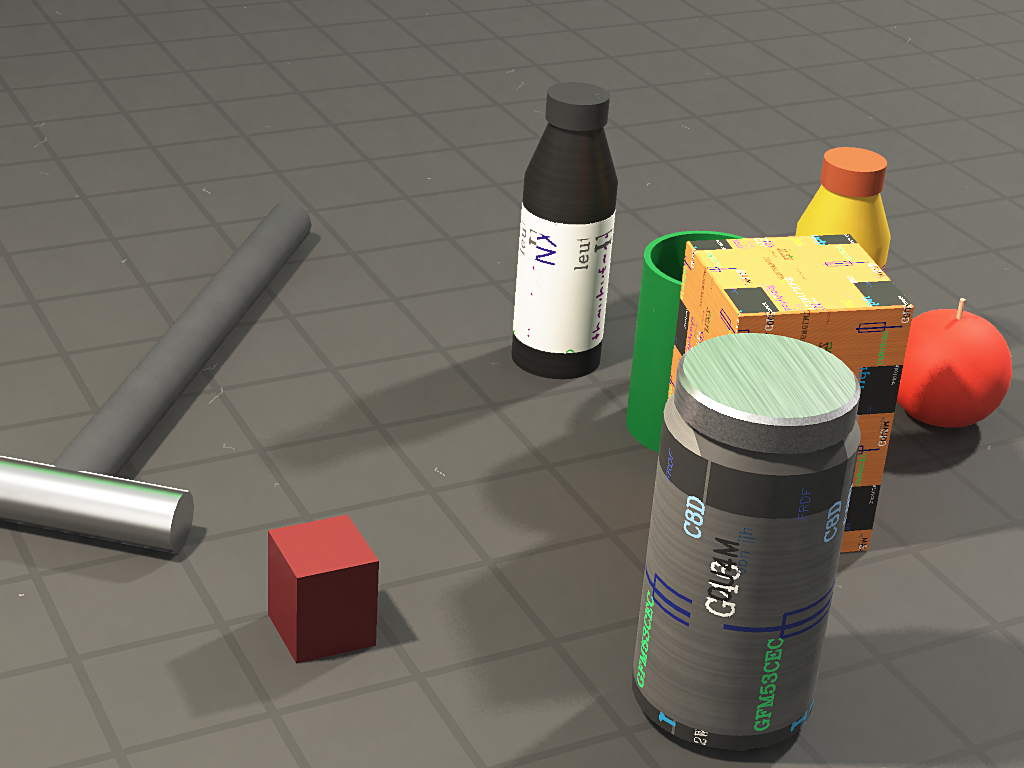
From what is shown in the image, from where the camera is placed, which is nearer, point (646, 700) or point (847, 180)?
point (646, 700)

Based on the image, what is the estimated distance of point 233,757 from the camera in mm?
698

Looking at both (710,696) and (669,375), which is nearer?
(710,696)

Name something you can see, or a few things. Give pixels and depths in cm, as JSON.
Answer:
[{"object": "bottle", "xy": [566, 238], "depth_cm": 92.0}, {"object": "block", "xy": [322, 588], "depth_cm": 73.5}]

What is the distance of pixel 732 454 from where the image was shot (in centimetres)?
65.4

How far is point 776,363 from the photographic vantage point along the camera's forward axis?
67.8cm

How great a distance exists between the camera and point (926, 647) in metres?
0.783

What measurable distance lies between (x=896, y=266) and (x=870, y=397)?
0.317 meters

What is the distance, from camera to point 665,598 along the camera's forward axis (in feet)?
2.281

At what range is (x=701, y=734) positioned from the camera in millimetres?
709

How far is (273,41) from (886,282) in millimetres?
680

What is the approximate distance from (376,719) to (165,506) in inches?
5.50

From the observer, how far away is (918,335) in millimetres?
920

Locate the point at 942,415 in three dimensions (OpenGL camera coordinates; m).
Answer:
(0.207, -0.015, -0.919)

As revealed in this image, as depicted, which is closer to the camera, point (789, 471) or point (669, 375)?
point (789, 471)

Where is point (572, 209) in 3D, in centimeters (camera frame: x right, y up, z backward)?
(2.9, 8.3, -91.3)

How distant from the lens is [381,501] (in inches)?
33.54

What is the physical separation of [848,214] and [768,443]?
0.289 metres
